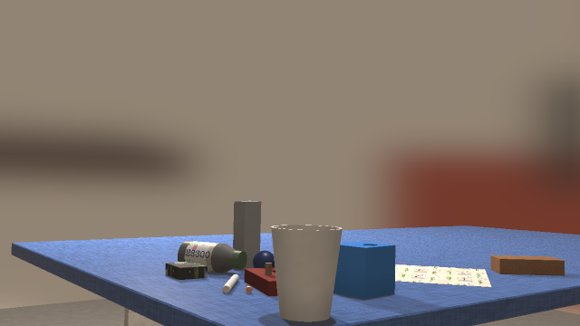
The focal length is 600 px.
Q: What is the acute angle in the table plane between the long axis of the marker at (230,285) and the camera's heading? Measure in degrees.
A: 2°
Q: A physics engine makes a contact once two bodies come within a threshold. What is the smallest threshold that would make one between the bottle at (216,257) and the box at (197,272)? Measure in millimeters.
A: 6 mm
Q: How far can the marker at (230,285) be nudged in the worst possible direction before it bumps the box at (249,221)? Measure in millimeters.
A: 96 mm
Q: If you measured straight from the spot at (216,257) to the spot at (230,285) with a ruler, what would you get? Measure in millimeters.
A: 163 mm
